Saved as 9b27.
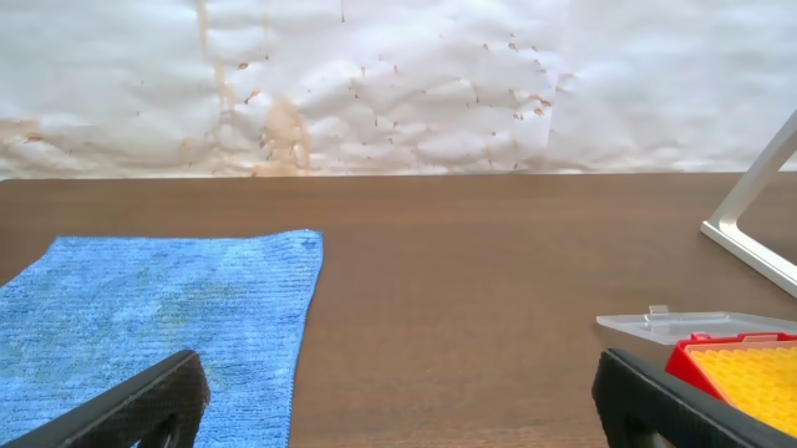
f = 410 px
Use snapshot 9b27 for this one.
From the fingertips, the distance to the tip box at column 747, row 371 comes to 0.278 meters.
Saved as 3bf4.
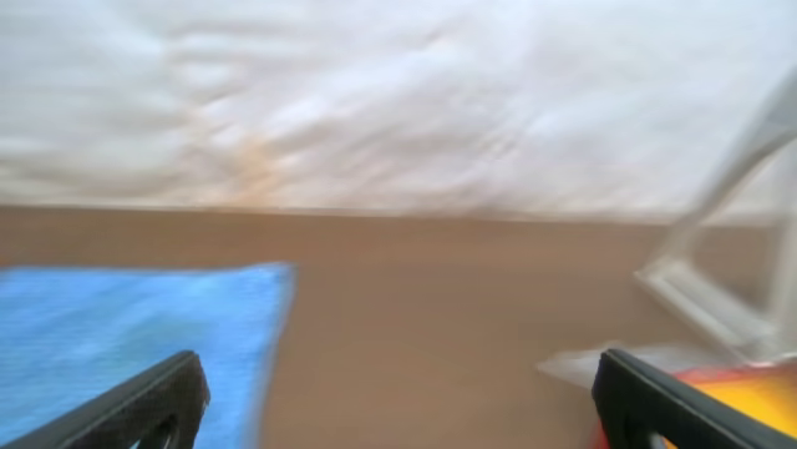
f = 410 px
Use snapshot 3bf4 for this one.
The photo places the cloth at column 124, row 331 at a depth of 0.355 meters.
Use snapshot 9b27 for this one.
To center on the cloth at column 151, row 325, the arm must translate left.
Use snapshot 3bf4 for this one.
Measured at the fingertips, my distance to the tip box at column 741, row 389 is 0.303 meters.
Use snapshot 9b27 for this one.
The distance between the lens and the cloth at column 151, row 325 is 0.335 meters.
